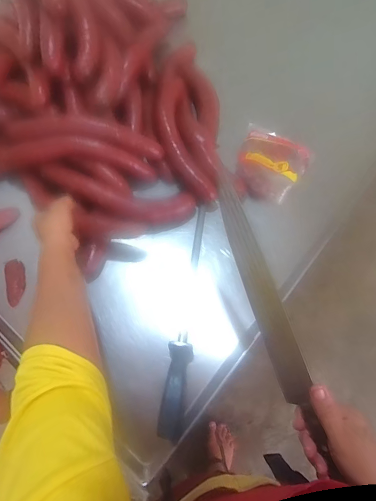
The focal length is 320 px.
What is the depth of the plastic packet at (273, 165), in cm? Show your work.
Edge pixels: (240, 148), (302, 176)
True size ≈ 12.6 cm
Size in the image = √((302 − 240)² + (176 − 148)²) = 68 px
Distance from the camera = focal length × true size / size in the image = 320 × 12.6 / 68 = 59.3 cm
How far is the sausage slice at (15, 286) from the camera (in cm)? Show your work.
Edge pixels: (12, 259), (16, 306)
True size ≈ 7.8 cm
Size in the image = √((16 − 12)² + (306 − 259)²) = 47 px
Distance from the camera = focal length × true size / size in the image = 320 × 7.8 / 47 = 53.1 cm
